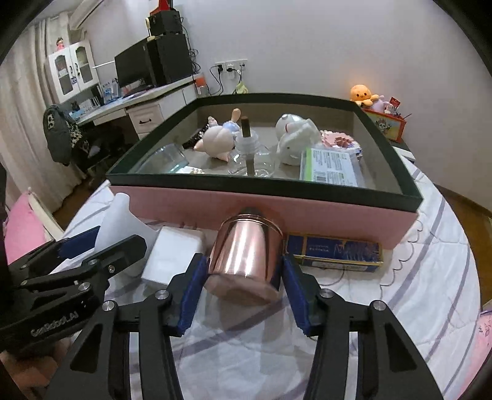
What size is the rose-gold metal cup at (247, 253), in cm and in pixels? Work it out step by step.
Physical size ≈ 6.3 cm
Edges: (239, 303), (255, 209)
Size in pixels = sqrt((255 - 239)^2 + (303 - 209)^2) = 95 px
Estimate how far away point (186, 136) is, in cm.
28.6
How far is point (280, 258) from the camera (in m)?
0.114
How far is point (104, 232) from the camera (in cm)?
11.1
